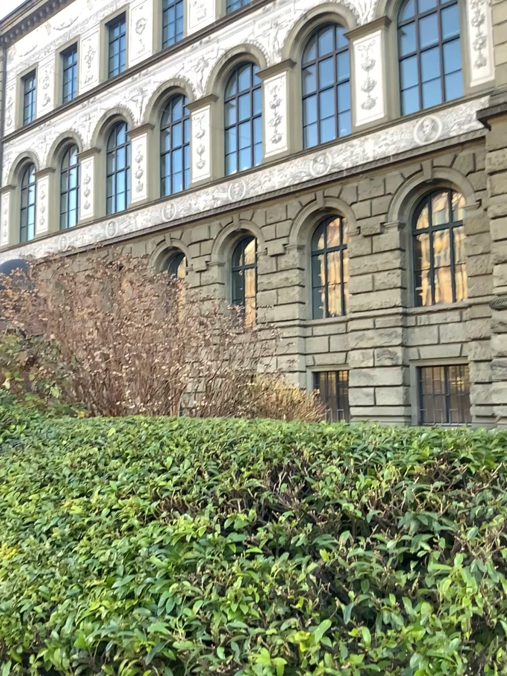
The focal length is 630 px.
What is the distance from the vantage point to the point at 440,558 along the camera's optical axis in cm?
225

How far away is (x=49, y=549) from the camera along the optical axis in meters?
3.18

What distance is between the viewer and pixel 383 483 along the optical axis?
2.79m

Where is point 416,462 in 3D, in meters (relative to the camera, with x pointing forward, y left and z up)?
(3.01, -0.77, -0.59)

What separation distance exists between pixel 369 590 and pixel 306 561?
1.06ft

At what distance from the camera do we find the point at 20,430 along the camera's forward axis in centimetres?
487

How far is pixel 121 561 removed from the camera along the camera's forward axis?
286cm

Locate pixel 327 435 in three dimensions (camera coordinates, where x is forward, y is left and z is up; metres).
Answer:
(3.71, -0.43, -0.57)

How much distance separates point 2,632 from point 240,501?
3.96ft

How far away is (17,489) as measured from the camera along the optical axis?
12.8 feet

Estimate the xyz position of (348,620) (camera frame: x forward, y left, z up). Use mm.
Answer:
(2087, -311, -929)

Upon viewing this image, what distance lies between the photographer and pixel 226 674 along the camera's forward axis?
2.07m

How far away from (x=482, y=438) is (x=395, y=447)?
419 mm

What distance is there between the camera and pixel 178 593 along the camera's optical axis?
250 centimetres

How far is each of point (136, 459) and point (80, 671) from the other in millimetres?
1480

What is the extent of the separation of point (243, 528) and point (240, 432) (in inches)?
47.1

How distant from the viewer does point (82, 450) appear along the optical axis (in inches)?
162
